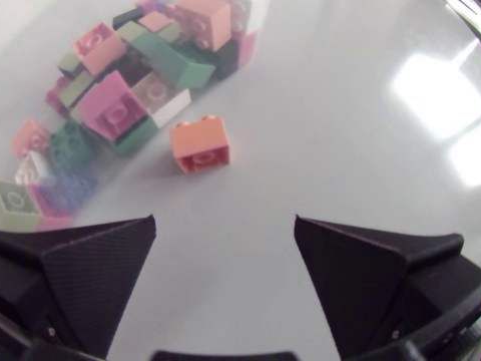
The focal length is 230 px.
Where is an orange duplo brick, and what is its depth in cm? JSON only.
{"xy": [198, 138], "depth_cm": 12.6}
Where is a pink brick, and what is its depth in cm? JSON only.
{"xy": [111, 108], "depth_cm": 11.6}
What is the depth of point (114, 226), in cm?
7.4
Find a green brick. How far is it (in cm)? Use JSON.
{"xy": [131, 140], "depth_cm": 14.8}
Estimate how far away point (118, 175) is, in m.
0.154
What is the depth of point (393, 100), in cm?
16.7
